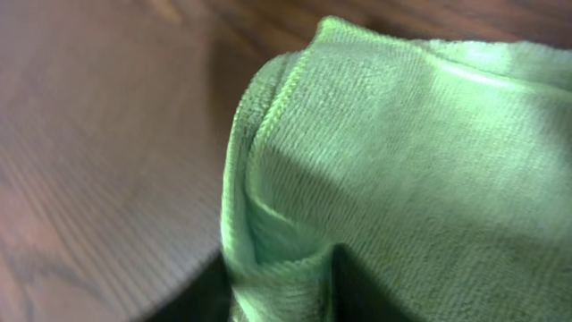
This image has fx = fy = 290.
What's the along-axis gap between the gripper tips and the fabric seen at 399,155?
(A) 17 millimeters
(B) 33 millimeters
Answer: B
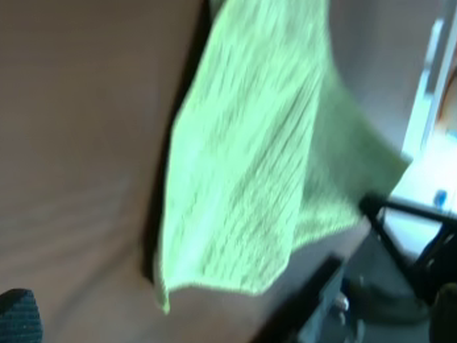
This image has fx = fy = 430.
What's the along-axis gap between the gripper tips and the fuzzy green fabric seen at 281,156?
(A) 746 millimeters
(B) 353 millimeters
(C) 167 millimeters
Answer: C
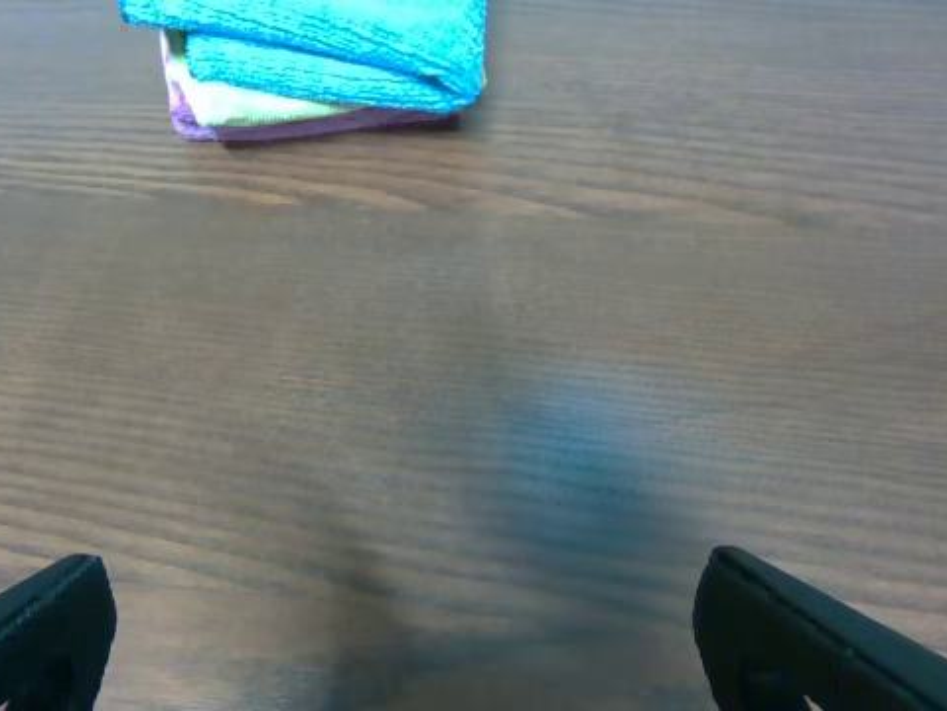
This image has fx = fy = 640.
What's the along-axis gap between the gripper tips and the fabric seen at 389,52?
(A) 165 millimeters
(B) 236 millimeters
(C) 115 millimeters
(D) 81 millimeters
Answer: B
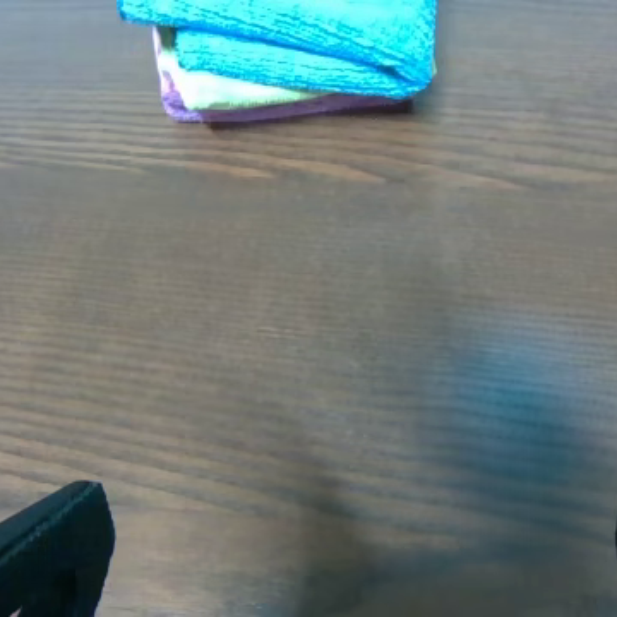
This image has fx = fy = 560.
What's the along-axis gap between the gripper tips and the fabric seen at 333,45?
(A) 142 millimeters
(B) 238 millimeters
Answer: B
